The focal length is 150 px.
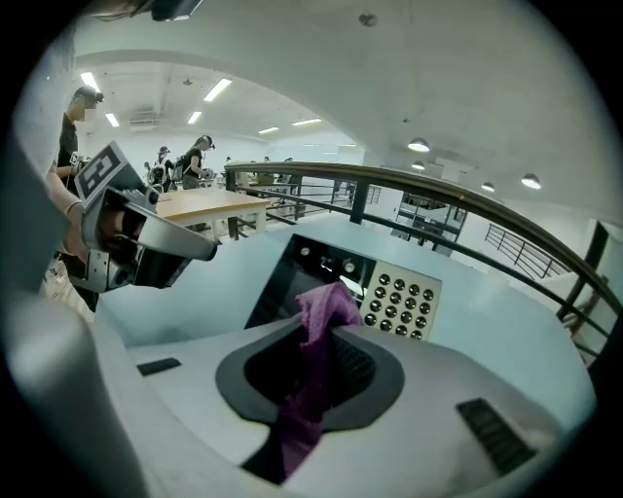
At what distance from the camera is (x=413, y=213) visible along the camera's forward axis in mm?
5874

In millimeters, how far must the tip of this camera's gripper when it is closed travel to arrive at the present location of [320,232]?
399

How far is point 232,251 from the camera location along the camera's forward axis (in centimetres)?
31.2

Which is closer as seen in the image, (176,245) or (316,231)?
(176,245)

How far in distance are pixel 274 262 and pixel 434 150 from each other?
5918 mm

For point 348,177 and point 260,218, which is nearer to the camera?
point 348,177

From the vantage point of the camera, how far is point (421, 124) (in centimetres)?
254.8

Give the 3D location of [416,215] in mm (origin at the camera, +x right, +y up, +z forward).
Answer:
(4651, 1387, 5798)

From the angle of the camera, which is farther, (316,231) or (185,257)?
(316,231)

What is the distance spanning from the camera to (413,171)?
4.625m

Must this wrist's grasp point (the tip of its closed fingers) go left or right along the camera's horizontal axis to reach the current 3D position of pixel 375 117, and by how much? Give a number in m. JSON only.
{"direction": "right", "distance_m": 1.473}

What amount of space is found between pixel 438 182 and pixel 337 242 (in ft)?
1.599

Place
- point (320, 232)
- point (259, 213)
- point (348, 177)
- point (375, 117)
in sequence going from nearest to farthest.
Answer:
point (320, 232), point (348, 177), point (259, 213), point (375, 117)

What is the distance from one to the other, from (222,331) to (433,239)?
74.9 cm

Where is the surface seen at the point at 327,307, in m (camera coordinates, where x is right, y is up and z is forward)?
(0.010, -0.042, 0.096)

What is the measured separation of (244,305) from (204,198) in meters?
1.033

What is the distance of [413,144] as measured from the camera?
2.529 meters

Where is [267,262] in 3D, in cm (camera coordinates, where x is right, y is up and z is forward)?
(-9.5, -3.3, 29.6)

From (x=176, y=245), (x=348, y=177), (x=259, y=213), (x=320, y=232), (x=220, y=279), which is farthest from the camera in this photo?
(x=259, y=213)

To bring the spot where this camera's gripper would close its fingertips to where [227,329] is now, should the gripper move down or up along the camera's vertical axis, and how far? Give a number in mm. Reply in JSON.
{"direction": "down", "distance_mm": 47}

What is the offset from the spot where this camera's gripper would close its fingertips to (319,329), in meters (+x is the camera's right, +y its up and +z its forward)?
(0.011, -0.002, -0.017)

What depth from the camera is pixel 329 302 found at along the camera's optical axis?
0.323 ft

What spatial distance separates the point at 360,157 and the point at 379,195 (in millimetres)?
2144

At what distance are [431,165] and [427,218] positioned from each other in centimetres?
244.4

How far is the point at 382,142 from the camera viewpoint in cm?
379.8

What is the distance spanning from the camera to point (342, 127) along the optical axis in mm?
2643

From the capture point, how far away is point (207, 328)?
0.471 ft
